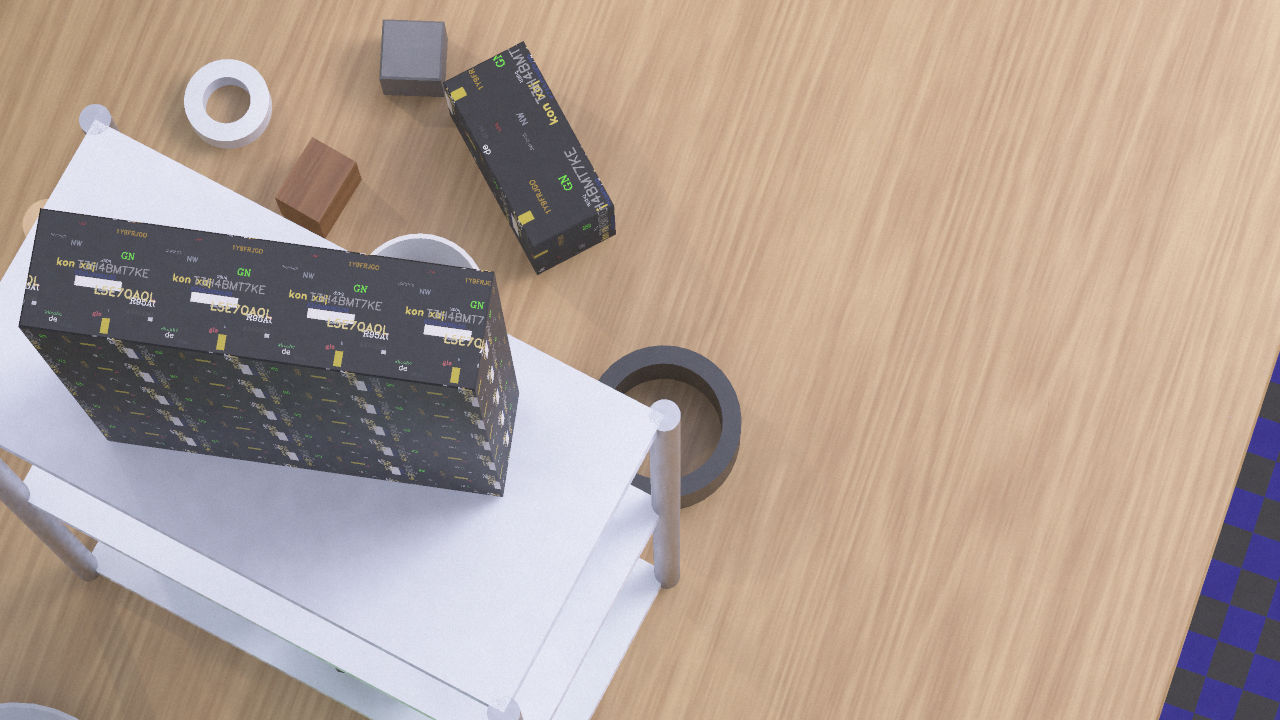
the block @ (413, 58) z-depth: 246 cm
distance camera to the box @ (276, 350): 164 cm
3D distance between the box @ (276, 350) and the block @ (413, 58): 84 cm
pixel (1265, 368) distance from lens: 245 cm
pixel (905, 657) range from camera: 241 cm
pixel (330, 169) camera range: 244 cm
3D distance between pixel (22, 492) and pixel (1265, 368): 83 cm
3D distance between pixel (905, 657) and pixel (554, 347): 31 cm
